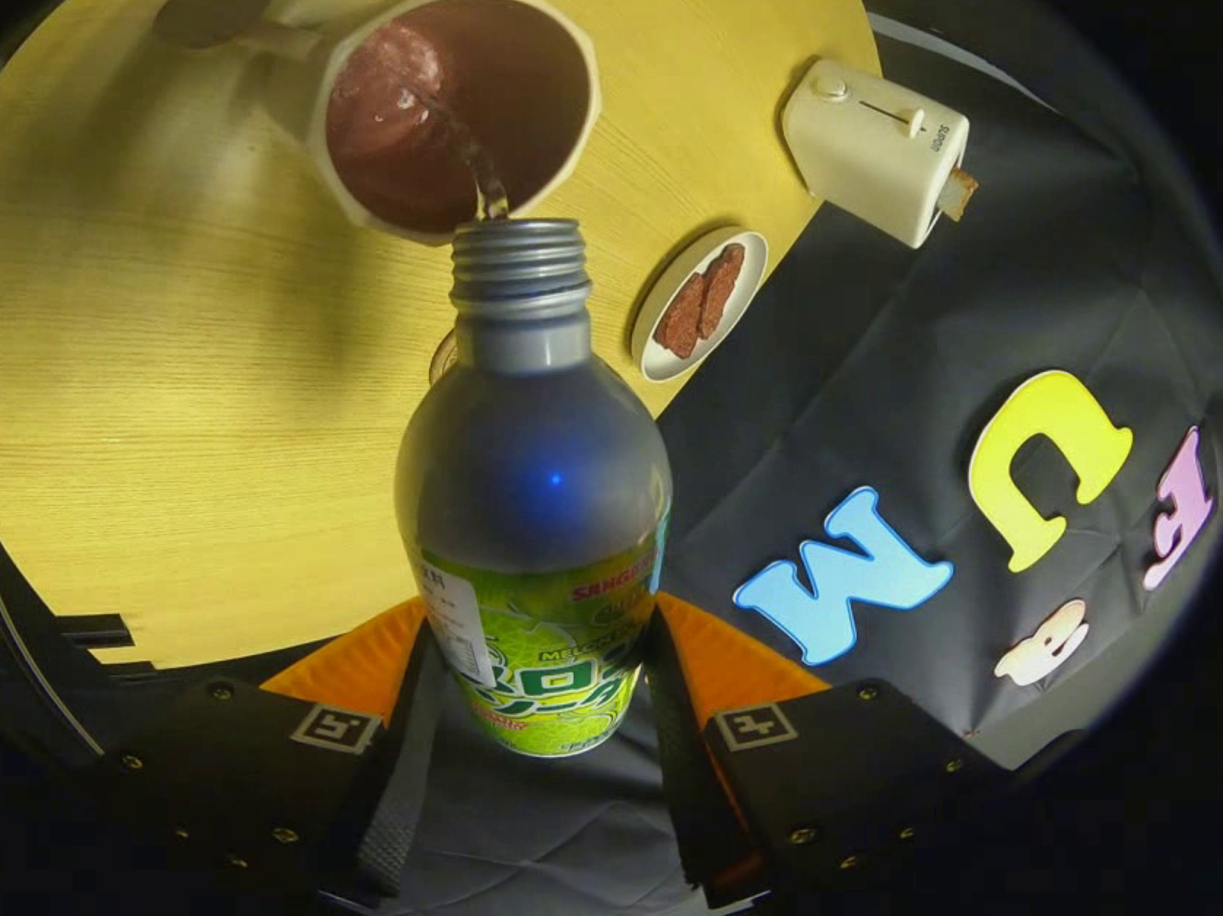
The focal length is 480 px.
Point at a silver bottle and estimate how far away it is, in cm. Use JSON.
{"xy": [533, 451], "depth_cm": 8.5}
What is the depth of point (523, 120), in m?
0.15
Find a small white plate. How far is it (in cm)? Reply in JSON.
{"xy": [660, 362], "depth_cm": 51.6}
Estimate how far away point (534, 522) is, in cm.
8.4
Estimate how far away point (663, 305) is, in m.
0.41
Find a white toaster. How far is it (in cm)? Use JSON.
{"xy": [874, 150], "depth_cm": 28.0}
